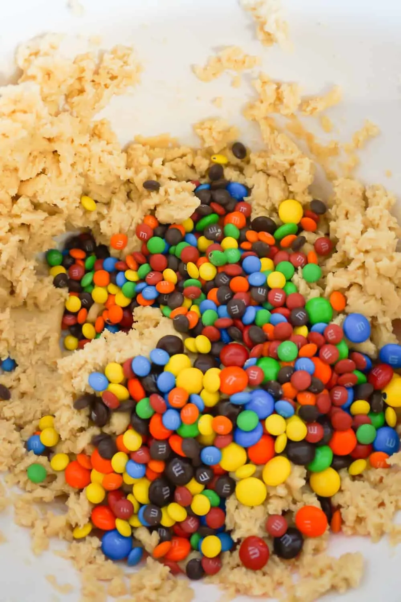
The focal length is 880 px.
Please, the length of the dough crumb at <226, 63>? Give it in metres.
Along its longest axis, the dough crumb at <226, 63> measures 0.036 m.
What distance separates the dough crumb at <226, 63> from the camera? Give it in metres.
The camera is separated from the dough crumb at <226, 63> by 0.479 m.
